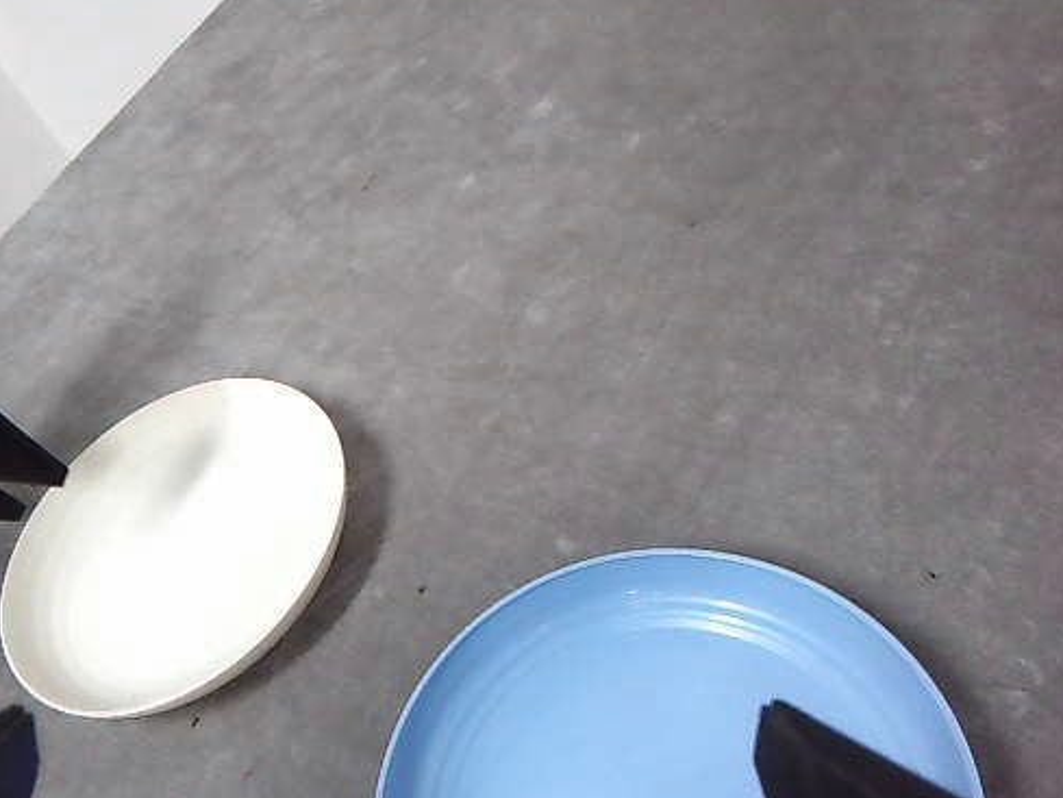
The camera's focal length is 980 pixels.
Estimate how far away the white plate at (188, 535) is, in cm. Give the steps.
True size ≈ 19.8 cm
Edges: (32, 693), (317, 407)
Apparent size = √((317 − 32)² + (693 − 407)²) = 404 px
Depth = focal length × true size / apparent size = 980 × 19.8 / 404 = 48.0 cm
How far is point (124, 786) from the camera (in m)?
0.446
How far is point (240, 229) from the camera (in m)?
0.678
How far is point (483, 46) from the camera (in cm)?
68.6
